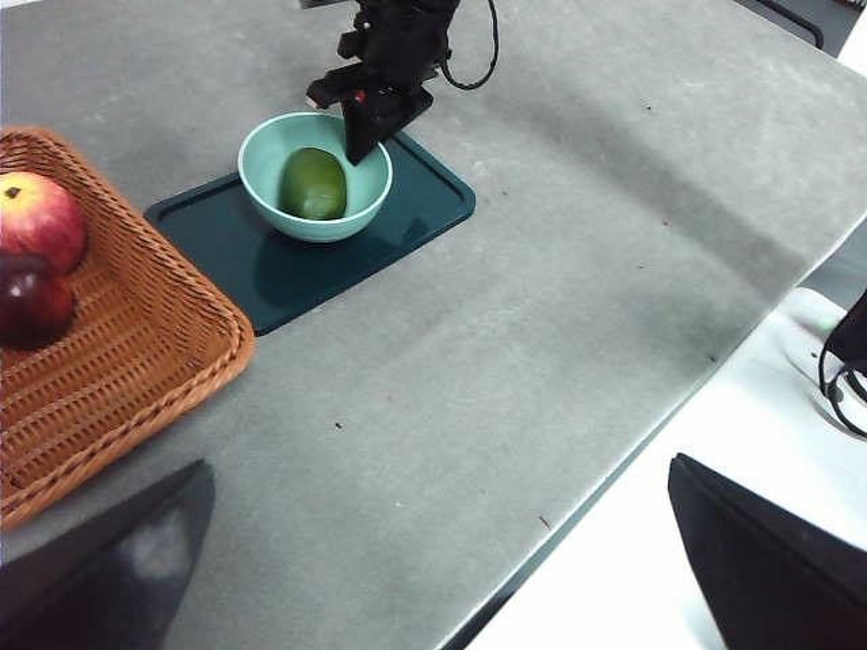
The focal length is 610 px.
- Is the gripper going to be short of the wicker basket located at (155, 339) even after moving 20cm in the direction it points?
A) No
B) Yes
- B)
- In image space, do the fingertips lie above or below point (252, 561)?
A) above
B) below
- A)
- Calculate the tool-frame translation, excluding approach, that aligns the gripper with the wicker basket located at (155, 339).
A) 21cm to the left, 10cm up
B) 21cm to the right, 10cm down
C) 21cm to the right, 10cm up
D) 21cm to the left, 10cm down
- D)
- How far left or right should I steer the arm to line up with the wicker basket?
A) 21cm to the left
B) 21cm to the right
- A)
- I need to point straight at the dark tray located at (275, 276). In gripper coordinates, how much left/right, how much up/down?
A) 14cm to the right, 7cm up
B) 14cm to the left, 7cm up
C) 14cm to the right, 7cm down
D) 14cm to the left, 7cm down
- D)
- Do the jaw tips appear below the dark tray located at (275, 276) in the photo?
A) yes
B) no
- A)
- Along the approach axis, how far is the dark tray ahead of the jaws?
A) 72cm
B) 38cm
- B)
